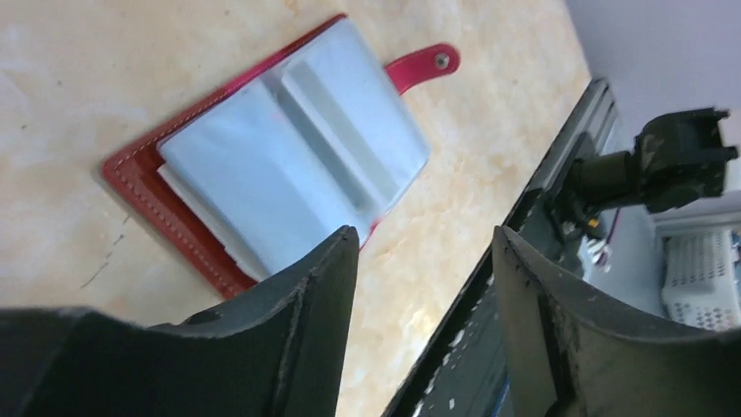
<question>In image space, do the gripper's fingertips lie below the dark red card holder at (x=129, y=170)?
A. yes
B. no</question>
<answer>A. yes</answer>
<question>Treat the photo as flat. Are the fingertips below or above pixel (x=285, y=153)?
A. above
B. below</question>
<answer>B. below</answer>
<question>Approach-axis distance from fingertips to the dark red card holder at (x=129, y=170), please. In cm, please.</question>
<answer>1.8 centimetres</answer>
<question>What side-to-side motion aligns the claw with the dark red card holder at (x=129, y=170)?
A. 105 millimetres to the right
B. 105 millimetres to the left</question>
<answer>B. 105 millimetres to the left</answer>
